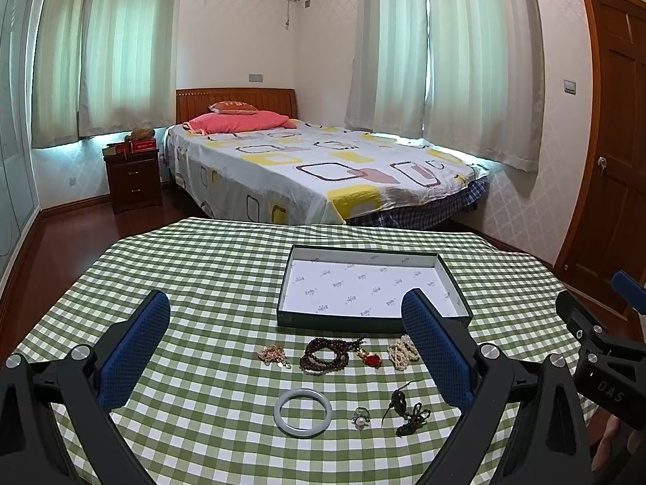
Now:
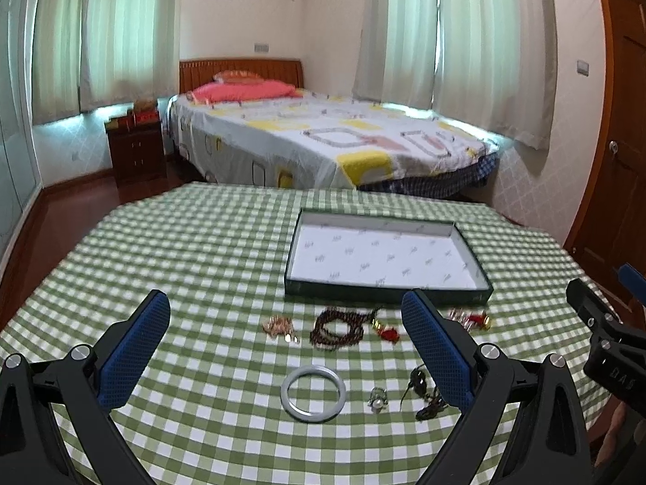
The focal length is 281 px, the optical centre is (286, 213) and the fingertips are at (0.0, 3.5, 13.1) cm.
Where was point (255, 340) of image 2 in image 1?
[250, 366]
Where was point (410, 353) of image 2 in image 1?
[392, 376]
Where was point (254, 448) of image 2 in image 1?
[250, 459]
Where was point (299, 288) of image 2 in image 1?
[291, 319]
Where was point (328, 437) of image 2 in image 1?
[317, 450]
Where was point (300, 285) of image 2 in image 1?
[291, 316]
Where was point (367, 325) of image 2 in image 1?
[352, 352]
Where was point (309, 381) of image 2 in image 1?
[299, 402]
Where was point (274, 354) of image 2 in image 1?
[268, 378]
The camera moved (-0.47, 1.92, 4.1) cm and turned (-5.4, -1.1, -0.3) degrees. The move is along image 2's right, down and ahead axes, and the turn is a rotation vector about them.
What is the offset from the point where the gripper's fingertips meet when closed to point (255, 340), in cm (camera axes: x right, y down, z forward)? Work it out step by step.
In image 1: (250, 366)
Lens distortion: too large to triangulate
Estimated depth ≈ 31.8 cm
Right of the camera ≈ -3.9 cm
Down from the camera ≈ 15.5 cm
Offset = (right, down, depth) − fingertips = (-3.9, 15.5, 31.8) − (0.0, 3.5, 13.1) = (-3.9, 12.0, 18.7) cm
Would closing now pinch that exact spot? no
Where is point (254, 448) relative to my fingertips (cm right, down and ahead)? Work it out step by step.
In image 1: (250, 459)
Lens distortion: too large to triangulate
Estimated depth ≈ 19.5 cm
Right of the camera ≈ -3.1 cm
Down from the camera ≈ 22.1 cm
Offset = (right, down, depth) − fingertips = (-3.1, 22.1, 19.5) − (0.0, 3.5, 13.1) = (-3.1, 18.6, 6.4) cm
Would closing now pinch that exact spot? no
